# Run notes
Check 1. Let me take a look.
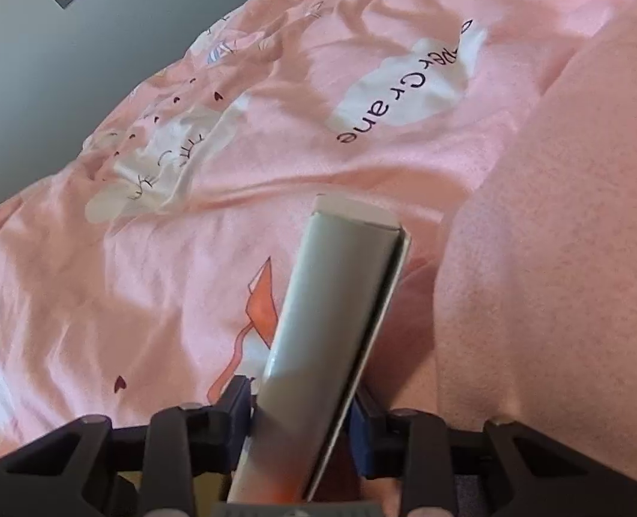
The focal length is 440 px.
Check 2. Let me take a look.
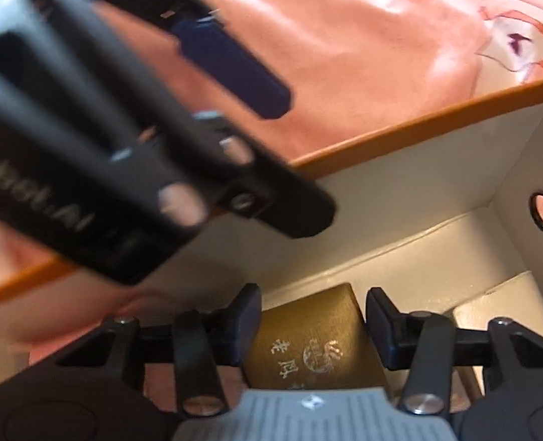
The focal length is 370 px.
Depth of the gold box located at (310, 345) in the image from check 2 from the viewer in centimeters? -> 16.0 centimetres
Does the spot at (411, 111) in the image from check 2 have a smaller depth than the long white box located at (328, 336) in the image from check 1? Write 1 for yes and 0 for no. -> 0
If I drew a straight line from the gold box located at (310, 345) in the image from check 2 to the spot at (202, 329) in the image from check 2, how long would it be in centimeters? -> 8.4 centimetres
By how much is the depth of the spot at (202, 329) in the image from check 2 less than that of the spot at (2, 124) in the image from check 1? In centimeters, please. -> 145.7 centimetres
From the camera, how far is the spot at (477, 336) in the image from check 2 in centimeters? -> 8.3 centimetres
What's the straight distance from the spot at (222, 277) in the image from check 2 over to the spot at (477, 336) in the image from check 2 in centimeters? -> 11.3 centimetres
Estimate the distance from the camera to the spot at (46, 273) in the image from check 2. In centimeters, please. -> 11.6 centimetres
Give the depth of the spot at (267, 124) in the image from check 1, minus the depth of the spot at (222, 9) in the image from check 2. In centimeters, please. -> 21.9 centimetres
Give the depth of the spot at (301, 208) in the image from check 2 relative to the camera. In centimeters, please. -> 10.6 centimetres
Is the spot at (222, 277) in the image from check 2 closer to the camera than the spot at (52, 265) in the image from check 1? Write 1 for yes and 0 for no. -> 1
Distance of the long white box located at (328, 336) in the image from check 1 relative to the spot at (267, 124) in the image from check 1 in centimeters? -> 32.5 centimetres
